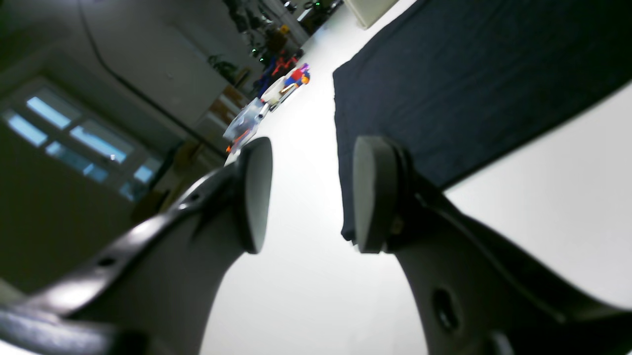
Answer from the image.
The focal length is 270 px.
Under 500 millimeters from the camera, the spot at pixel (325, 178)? yes
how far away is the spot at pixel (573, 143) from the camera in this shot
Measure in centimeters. 17
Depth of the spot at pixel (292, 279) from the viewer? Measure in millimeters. 309
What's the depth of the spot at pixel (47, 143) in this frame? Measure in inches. 96
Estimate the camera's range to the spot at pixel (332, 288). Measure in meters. 0.25
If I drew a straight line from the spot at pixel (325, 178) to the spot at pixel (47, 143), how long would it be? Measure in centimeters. 328
